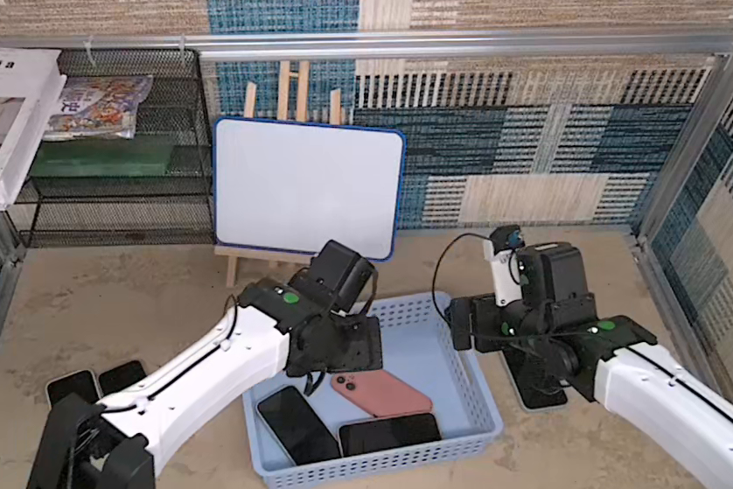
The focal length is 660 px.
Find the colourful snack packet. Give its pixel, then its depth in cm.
(96, 105), 86.4 cm
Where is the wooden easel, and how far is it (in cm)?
(234, 254), 110.5 cm
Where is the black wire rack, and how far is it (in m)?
(150, 186), 1.171 m
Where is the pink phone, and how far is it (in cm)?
(380, 394), 100.3 cm
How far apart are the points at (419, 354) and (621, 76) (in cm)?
53.7
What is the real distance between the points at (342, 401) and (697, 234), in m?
0.671
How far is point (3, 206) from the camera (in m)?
0.734
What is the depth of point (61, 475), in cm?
50.5
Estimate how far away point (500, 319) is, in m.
0.786
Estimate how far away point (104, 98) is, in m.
0.881
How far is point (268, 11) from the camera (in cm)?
93.8
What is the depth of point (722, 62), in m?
0.986
